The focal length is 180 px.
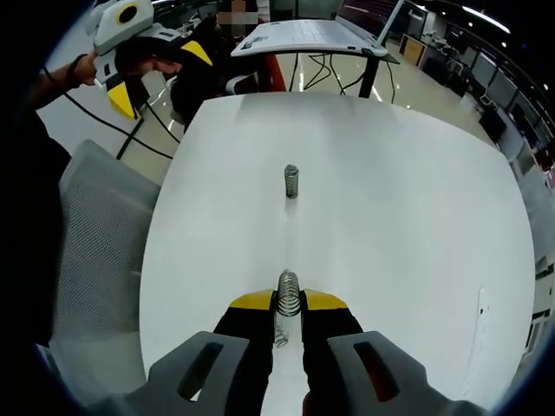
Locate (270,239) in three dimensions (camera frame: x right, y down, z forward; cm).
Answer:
(-1.7, 3.4, 22.2)

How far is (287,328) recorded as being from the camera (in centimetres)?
17.8

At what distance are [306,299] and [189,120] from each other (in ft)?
3.345

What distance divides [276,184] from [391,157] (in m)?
0.206

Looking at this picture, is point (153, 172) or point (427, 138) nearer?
point (427, 138)

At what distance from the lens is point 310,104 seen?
0.331 m

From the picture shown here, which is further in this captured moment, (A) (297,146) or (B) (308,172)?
(A) (297,146)

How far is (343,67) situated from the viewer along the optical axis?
199.2 centimetres

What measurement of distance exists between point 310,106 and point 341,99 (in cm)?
8.4

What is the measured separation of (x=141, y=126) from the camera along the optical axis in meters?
1.611

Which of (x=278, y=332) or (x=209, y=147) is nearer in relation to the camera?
(x=278, y=332)

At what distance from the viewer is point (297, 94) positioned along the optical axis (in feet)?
1.148

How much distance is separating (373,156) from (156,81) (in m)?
4.050

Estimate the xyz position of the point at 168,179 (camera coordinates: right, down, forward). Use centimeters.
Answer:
(-19.9, -5.6, 26.8)

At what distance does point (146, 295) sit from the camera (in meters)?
0.190

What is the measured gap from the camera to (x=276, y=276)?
0.204m

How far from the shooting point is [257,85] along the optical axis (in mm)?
974
